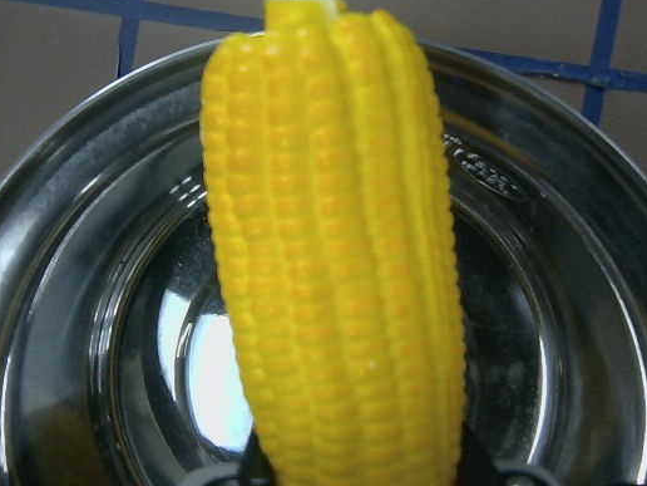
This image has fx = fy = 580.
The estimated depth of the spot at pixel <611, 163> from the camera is 0.17 m.
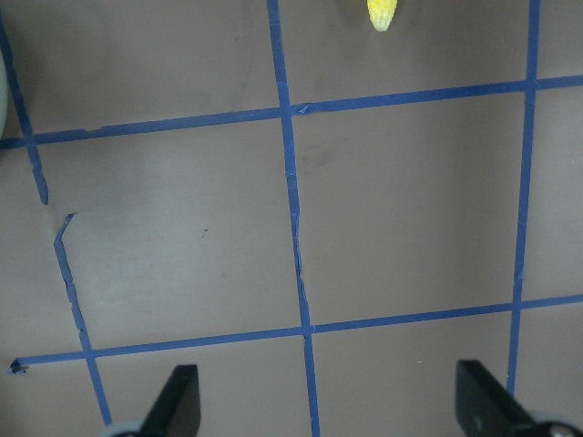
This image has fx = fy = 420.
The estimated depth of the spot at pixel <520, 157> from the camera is 0.43 m.
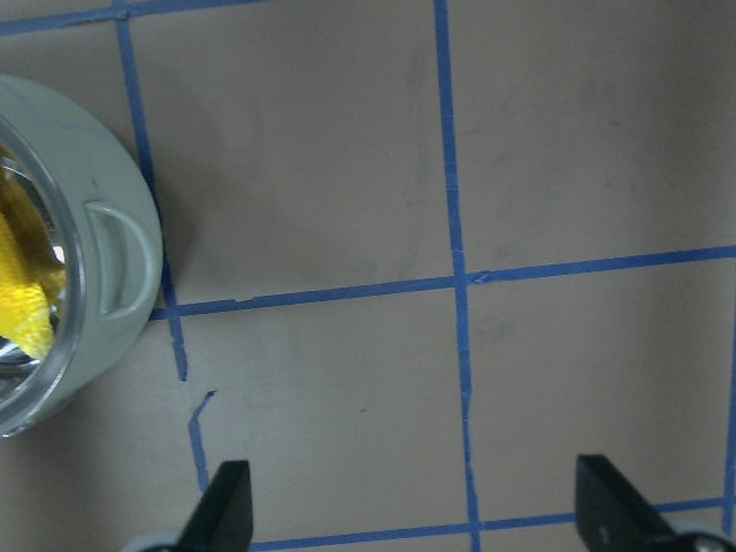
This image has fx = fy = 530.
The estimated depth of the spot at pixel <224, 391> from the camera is 0.47 m.
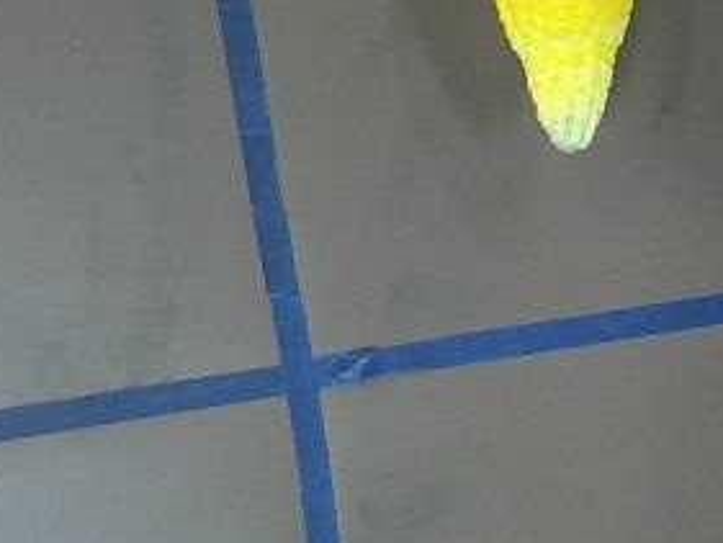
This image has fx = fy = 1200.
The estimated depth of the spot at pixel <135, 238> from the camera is 0.37 m.
